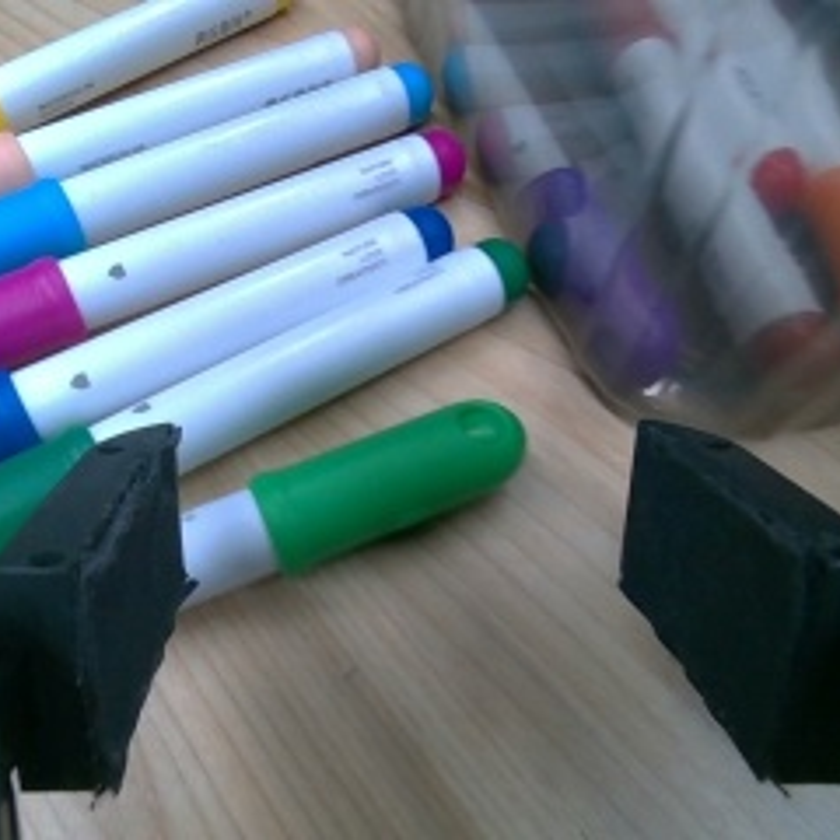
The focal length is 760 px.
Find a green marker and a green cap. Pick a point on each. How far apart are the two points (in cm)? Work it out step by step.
Green marker: at (330, 502), depth ≈ 12.0 cm
Green cap: at (397, 477), depth ≈ 12.2 cm
Gap across the image ≈ 1.1 cm
Depth gap = 12.2 - 12.0 = 0.2 cm
Distance = sqrt(gap across the image^2 + depth gap^2) = sqrt(1.1^2 + 0.2^2) = 1.1 cm
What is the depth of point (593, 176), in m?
0.125
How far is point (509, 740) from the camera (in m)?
0.116
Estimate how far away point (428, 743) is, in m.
0.116
